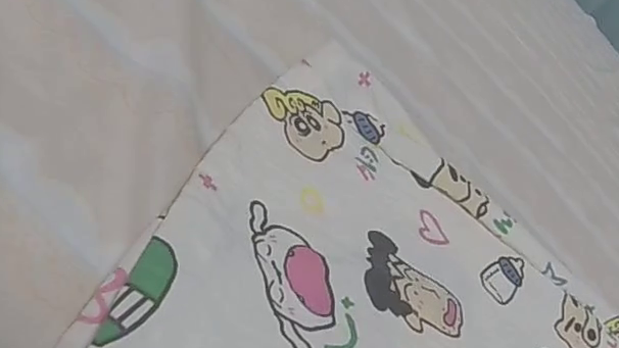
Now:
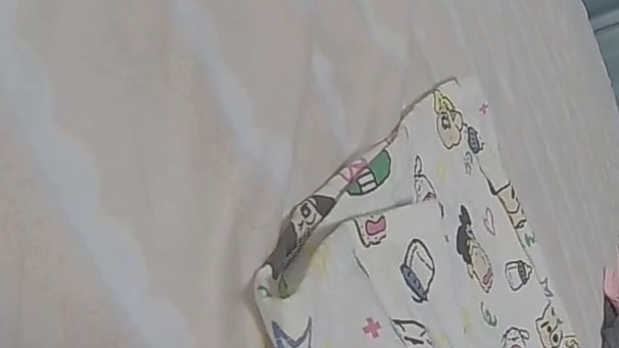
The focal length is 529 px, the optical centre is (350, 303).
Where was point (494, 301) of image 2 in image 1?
[474, 342]
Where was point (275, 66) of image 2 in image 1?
out of view
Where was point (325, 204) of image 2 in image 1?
out of view
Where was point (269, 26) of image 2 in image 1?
out of view
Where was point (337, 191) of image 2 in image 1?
out of view
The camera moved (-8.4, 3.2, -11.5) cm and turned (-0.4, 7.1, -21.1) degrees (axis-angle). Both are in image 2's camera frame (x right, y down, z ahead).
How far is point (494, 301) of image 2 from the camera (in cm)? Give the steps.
In image 1: (474, 342)
Lens distortion: small
Corrected for the turn = (474, 342) rotated by (0.4, -7.1, 21.1) degrees = (387, 367)
Shift in x = 387 − 494 = -107 px
Pixels from centre = 387 − 350 = 37 px
Depth = (focal length × move right − pixels from centre × move ahead) / shift = (529 × (-8.4) − 37 × (-11.5)) / (-107) = (-4443.6 − (-425.5)) / (-107) = -4018.1 / (-107) = 37.6 cm
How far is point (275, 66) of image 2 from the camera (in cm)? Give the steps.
In image 1: out of view, so can't triangulate
Depth ≈ 21.7 cm
